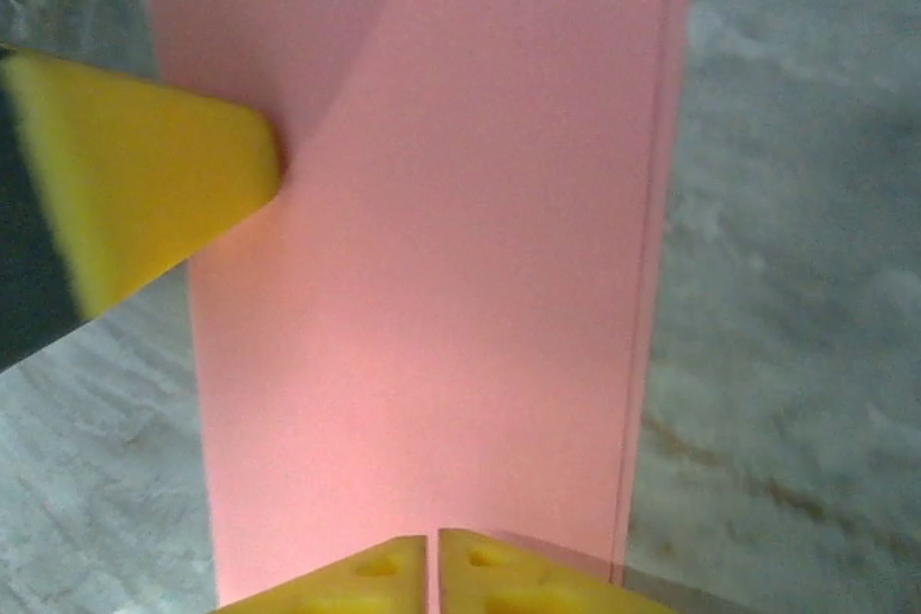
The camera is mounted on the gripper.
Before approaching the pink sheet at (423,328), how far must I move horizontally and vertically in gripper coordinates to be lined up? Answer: Move the gripper 0.1 inches to the left and 1.2 inches up.
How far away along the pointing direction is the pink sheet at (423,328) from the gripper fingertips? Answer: Close to 0.9 inches.
